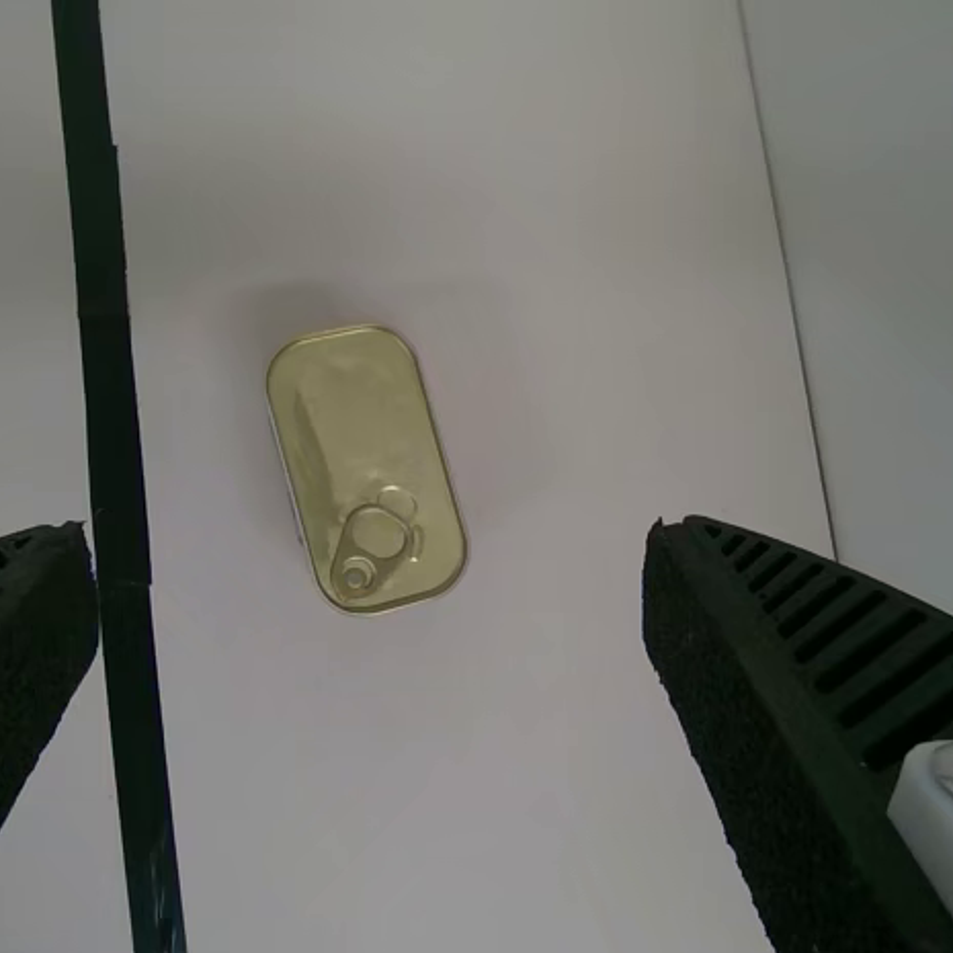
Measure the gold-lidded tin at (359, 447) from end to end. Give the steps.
True span ≈ 10.0 cm
Endpoints: (328, 330), (402, 605)
Apparent span = √((402 − 328)² + (605 − 330)²) = 285 px
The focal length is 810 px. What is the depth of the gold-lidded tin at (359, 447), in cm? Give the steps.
Depth = focal length × true span ÷ apparent span = 810 × 10.0 ÷ 285 = 28.4 cm
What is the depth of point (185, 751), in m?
0.301
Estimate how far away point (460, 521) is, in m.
0.287
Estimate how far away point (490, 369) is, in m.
0.347
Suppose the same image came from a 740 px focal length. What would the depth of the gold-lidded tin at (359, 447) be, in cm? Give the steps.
Depth = focal length × true span ÷ apparent span = 740 × 10.0 ÷ 285 = 26.0 cm
